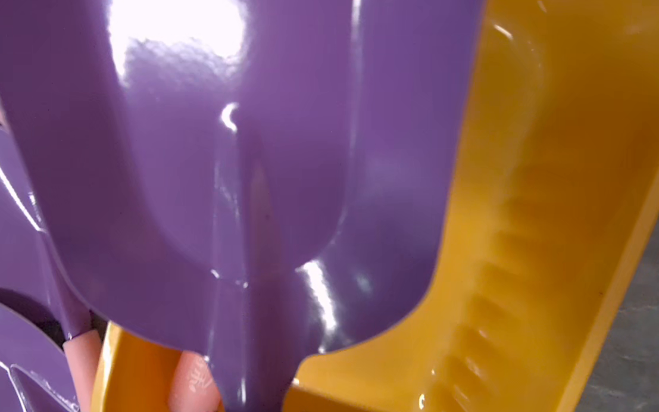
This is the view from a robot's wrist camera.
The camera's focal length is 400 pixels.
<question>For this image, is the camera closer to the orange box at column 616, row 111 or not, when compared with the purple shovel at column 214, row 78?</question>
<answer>no</answer>
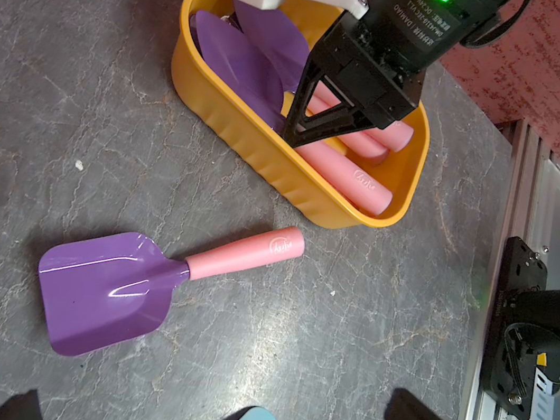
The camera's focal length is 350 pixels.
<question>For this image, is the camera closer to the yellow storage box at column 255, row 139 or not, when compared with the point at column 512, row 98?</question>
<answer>yes</answer>
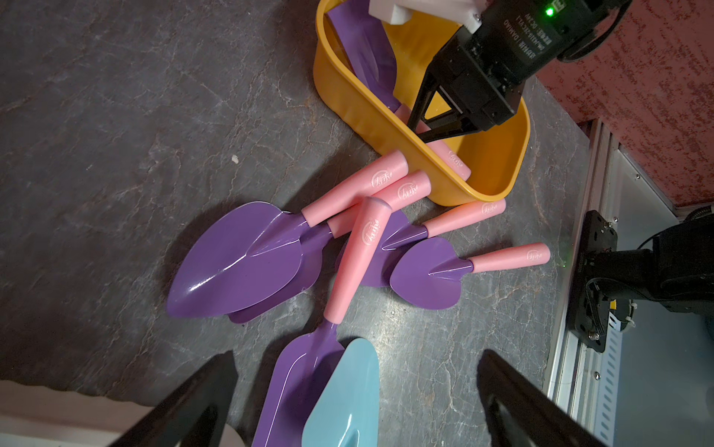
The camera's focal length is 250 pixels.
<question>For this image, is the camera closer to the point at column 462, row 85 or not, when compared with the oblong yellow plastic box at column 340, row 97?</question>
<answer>yes</answer>
